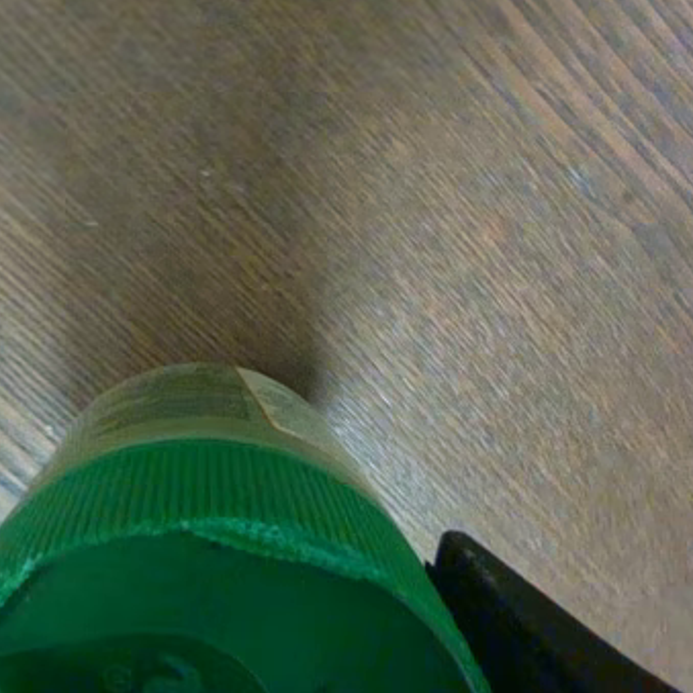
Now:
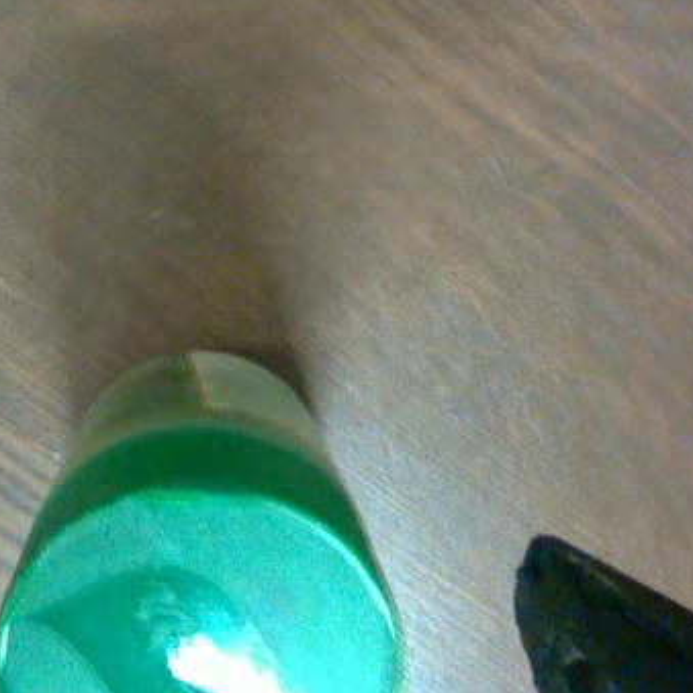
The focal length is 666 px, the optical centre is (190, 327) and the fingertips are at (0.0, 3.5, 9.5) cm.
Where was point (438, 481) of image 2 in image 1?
[456, 510]
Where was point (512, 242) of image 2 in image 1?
[584, 266]
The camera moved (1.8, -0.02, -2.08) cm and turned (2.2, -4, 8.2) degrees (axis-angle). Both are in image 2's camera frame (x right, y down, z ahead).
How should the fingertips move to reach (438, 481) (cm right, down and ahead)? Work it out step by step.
Same point in image 1: (456, 510)
Lens distortion: small
Corrected for the turn = (456, 510) rotated by (-2.2, 4, -8.2) degrees = (541, 499)
Shift in x = 541 - 438 = 103 px
Pixels from centre = 541 - 190 = 351 px
Depth = (focal length × move right - pixels from centre × move ahead) / shift = (666 × 1.8 - 351 × (-2.08)) / 103 = (1198.8 - (-730.08)) / 103 = 1928.88 / 103 = 18.7 cm
Right of the camera = (x - centre x) × depth / focal length = (438 - 190) × 18.7 / 666 = 7.0 cm
Down from the camera = (y - centre y) × depth / focal length = (481 - 327) × 18.7 / 666 = 4.3 cm
Offset = (right, down, depth) - fingertips = (7.0, 4.3, 18.7) - (0.0, 3.5, 9.5) = (7.0, 0.8, 9.2) cm
Between the fingers? no
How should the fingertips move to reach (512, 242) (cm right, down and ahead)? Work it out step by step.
Same point in image 1: (584, 266)
Lens distortion: small
Corrected for the turn = (584, 266) rotated by (-2.2, 4, -8.2) degrees = (636, 228)
Shift in x = 636 - 512 = 124 px
Pixels from centre = 636 - 190 = 446 px
Depth = (focal length × move right - pixels from centre × move ahead) / shift = (666 × 1.8 - 446 × (-2.08)) / 124 = (1198.8 - (-927.68)) / 124 = 2126.48 / 124 = 17.1 cm
Right of the camera = (x - centre x) × depth / focal length = (512 - 190) × 17.1 / 666 = 8.3 cm
Down from the camera = (y - centre y) × depth / focal length = (242 - 327) × 17.1 / 666 = -2.2 cm
Offset = (right, down, depth) - fingertips = (8.3, -2.2, 17.1) - (0.0, 3.5, 9.5) = (8.3, -5.7, 7.6) cm
Between the fingers? no
